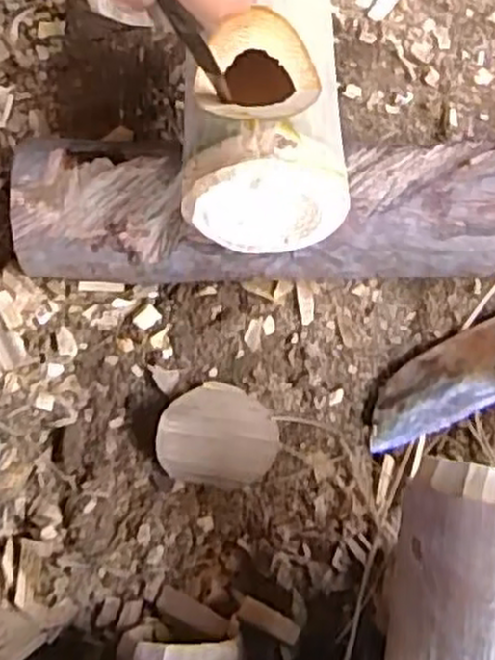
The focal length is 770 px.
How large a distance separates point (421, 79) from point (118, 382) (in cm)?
25.1

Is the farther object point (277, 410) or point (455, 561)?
point (277, 410)

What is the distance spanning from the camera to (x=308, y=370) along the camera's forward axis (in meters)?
0.415

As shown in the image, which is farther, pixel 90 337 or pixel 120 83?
pixel 120 83

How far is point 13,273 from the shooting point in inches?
16.51

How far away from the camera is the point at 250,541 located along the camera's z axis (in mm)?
390

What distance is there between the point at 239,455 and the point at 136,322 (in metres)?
0.091

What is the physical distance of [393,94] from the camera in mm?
453

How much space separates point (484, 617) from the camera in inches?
10.55

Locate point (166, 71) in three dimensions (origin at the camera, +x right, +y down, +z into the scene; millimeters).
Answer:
(-49, -157, 466)

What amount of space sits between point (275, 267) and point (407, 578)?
0.172 m

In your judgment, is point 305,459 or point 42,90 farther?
point 42,90

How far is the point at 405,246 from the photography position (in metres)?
0.384

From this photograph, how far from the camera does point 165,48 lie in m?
0.471

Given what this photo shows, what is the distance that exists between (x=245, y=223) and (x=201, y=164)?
38mm

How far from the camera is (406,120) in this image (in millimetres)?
450

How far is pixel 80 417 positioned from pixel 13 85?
0.674 ft

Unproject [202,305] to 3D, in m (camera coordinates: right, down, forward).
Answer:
(-0.024, -0.013, 0.424)

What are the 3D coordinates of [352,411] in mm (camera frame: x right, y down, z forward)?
(56, 43, 407)

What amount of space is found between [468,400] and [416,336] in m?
0.044

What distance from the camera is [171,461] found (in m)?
0.393

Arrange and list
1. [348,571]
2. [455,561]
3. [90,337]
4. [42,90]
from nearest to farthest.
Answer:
[455,561] → [348,571] → [90,337] → [42,90]

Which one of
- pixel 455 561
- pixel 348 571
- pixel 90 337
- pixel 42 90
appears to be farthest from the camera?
pixel 42 90
